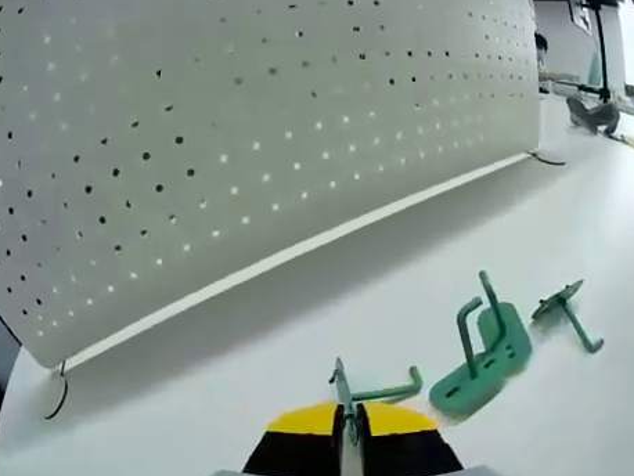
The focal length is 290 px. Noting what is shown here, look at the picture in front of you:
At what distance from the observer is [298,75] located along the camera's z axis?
19.6 cm

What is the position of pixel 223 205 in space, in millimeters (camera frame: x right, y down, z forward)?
(-71, -25, 215)

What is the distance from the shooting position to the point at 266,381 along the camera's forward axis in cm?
15.2

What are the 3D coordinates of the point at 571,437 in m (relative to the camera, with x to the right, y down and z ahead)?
(0.114, 0.089, 0.070)

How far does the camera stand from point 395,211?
283 mm

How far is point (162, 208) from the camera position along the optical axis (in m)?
0.194

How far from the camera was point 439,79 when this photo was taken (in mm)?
243

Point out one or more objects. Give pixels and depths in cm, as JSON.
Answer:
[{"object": "hook", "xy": [379, 393], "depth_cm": 12.7}, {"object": "green mounting plate", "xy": [485, 354], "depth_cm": 12.5}, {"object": "large white pegboard panel", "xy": [244, 121], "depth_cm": 19.6}]

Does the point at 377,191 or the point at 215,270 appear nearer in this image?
the point at 215,270

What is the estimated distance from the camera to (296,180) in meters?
0.231

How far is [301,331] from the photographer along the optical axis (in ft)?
0.590

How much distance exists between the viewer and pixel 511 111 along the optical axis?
30.1 centimetres

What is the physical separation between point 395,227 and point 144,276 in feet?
0.720

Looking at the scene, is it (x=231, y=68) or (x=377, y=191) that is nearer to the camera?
(x=231, y=68)

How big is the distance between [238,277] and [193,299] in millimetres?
45

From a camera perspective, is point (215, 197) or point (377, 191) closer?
point (215, 197)

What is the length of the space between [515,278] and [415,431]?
148 millimetres

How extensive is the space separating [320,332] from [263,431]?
0.232 feet
